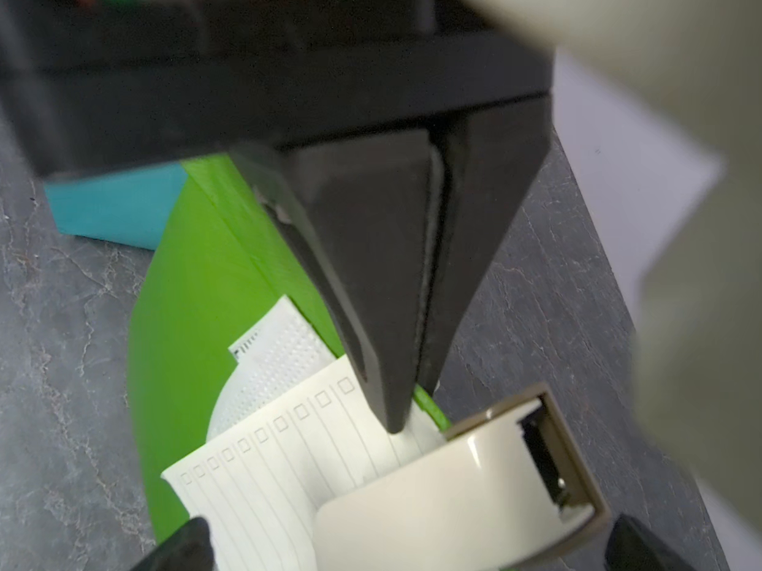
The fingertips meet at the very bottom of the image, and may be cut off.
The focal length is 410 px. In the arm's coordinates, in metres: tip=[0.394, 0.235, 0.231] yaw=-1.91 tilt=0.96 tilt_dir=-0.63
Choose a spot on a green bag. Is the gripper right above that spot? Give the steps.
Green bag: at (224, 268)
Where the gripper would land: (411, 541)
Gap right in the image ≈ -0.053 m
Gap up in the image ≈ 0.072 m
Image right, in the arm's axes = (cos(yaw), sin(yaw)) = (cos(-1.91), sin(-1.91)) = (-0.333, -0.943)
Image up, in the arm's axes = (-sin(yaw), cos(yaw)) = (0.943, -0.333)
Move = gap right · image right + gap up · image up = -0.053 · (-0.333, -0.943) + 0.072 · (0.943, -0.333) = (0.086, 0.026) m
Goal = tip + move = (0.394, 0.235) + (0.086, 0.026) = (0.480, 0.261) m
Distance to move = √(0.086² + 0.026²) = 0.090 m
Lined up (within 0.02 m)? 0.090 ≥ 0.02, so no
